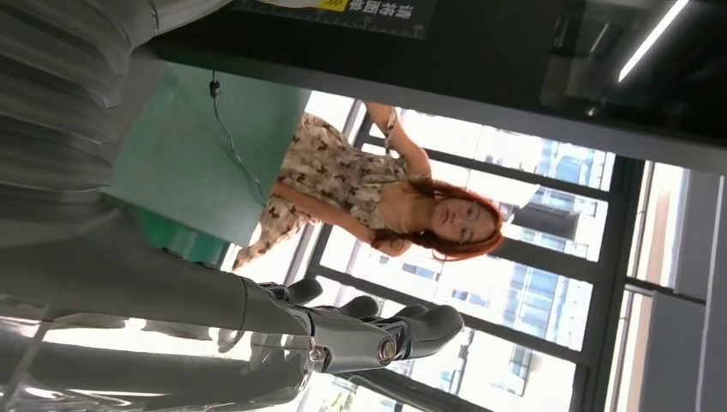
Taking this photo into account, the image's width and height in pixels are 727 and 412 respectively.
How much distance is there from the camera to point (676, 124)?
10.00 inches

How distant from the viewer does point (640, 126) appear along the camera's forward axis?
0.258 meters
